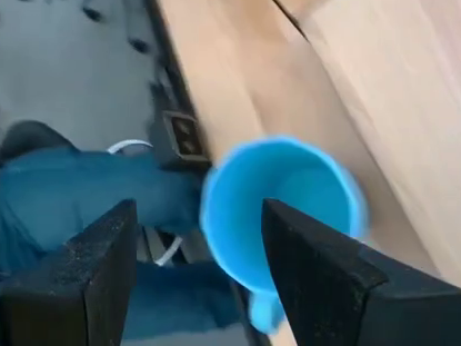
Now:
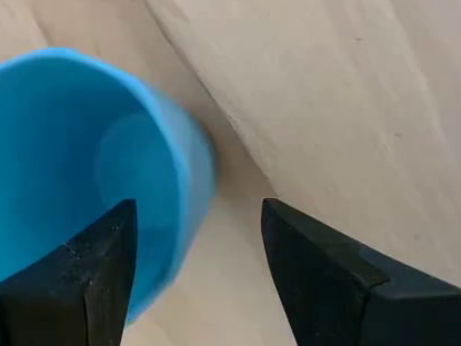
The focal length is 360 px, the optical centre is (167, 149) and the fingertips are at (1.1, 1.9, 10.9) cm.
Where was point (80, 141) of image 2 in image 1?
[277, 182]
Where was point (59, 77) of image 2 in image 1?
[279, 153]
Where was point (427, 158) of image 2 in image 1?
out of view
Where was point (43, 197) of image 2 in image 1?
[254, 213]
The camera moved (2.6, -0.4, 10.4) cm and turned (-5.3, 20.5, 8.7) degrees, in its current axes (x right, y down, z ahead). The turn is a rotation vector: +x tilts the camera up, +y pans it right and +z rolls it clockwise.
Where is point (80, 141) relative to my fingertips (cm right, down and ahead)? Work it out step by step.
Match in image 1: (277, 182)
Lens distortion: small
With the camera's turn undone = (277, 182) rotated by (5.3, -20.5, -8.7) degrees = (146, 141)
Disparity in x = 146 - 80 = 66 px
Pixels from centre = 146 - 167 = -21 px
Depth = (focal length * move right - pixels from centre * move ahead) / disparity = (360 * 2.6 - (-21) * 10.4) / 66 = (936 - (-218.4)) / 66 = 1154.4 / 66 = 17.5 cm
Right of the camera = (x - centre x) * depth / focal length = (80 - 167) * 17.5 / 360 = -4.2 cm
Down from the camera = (y - centre y) * depth / focal length = (141 - 149) * 17.5 / 360 = -0.4 cm
Offset = (right, down, depth) - fingertips = (-4.2, -0.4, 17.5) - (1.1, 1.9, 10.9) = (-5.3, -2.3, 6.6) cm
Between the fingers? no
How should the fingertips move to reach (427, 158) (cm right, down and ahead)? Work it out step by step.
Match in image 1: out of view, so can't triangulate
Depth by eye: about 12.1 cm
Right of the camera = (x - centre x) * depth / focal length = (427 - 167) * 12.1 / 360 = 8.7 cm
Down from the camera = (y - centre y) * depth / focal length = (158 - 149) * 12.1 / 360 = 0.3 cm
Offset = (right, down, depth) - fingertips = (8.7, 0.3, 12.1) - (1.1, 1.9, 10.9) = (7.6, -1.6, 1.2) cm
Between the fingers? no
